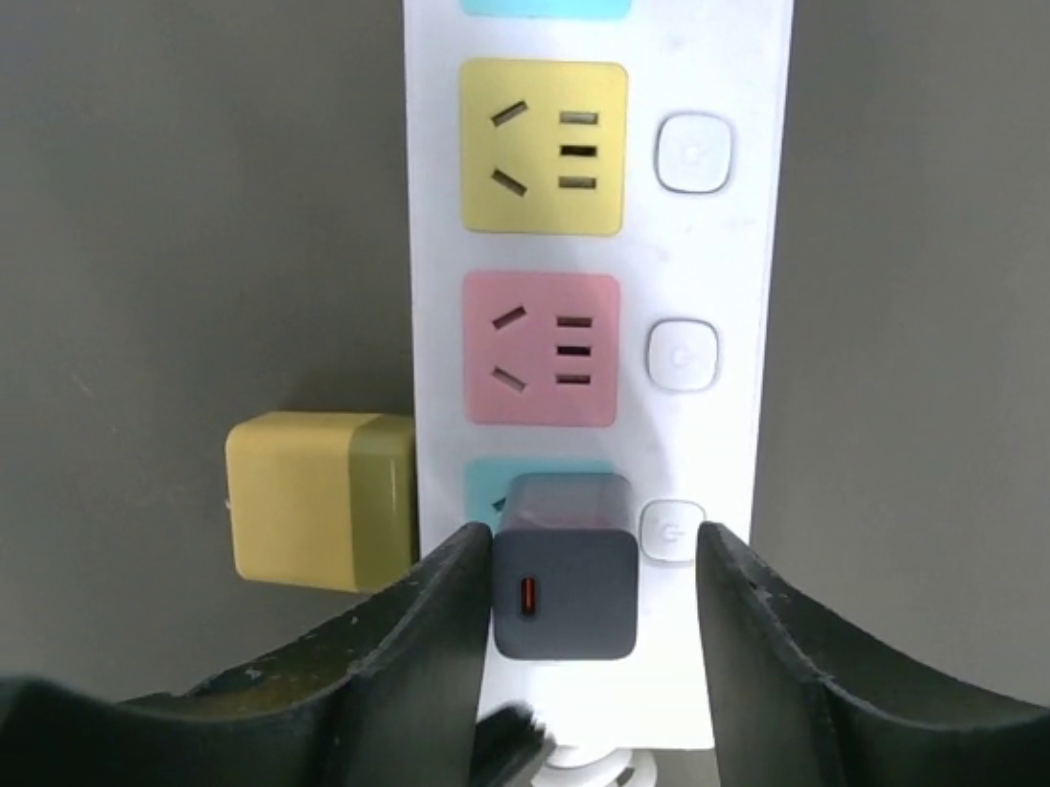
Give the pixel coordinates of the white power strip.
(598, 200)
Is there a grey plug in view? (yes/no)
Yes
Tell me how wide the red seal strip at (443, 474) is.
I can't find the red seal strip in this picture.
